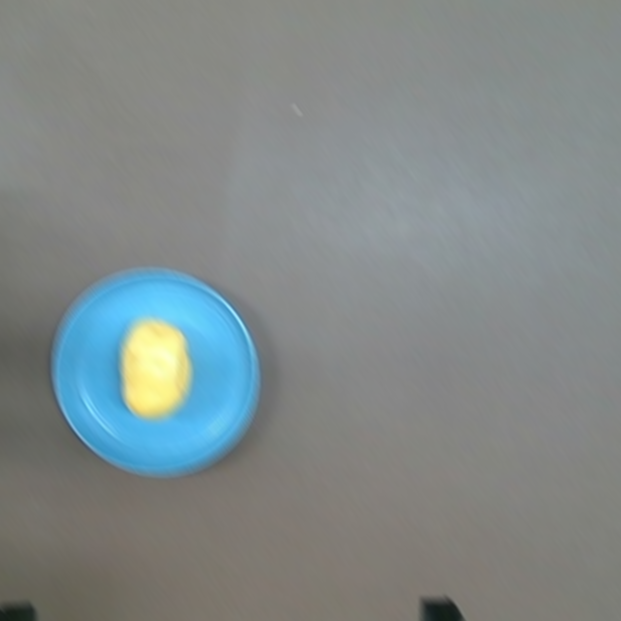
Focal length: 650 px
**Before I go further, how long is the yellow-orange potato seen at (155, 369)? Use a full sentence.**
The estimated length of the yellow-orange potato seen at (155, 369) is 0.091 metres.

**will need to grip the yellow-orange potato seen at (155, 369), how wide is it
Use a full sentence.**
The breadth of the yellow-orange potato seen at (155, 369) is about 0.063 metres.

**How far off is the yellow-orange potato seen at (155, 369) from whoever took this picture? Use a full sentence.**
Relative to the camera, the yellow-orange potato seen at (155, 369) sits at a depth of 0.593 metres.

